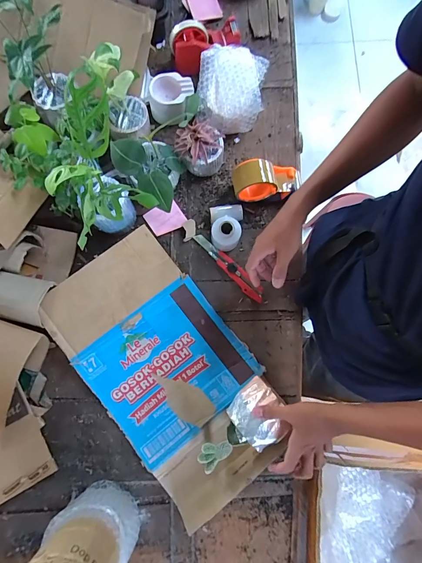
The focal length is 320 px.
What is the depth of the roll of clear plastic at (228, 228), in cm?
66.0
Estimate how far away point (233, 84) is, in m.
0.67
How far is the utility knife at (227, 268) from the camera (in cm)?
66.6
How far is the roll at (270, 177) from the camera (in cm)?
66.8
